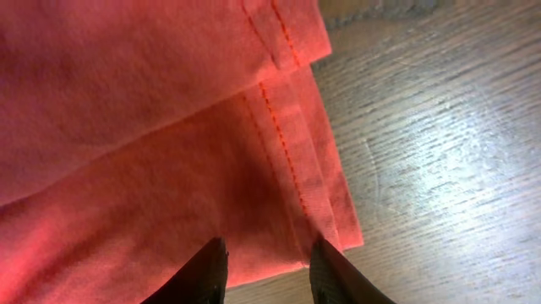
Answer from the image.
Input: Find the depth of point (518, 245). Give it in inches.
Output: Roughly 4.5 in
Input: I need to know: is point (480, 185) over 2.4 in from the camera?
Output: Yes
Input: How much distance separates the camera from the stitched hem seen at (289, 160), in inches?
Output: Roughly 3.9 in
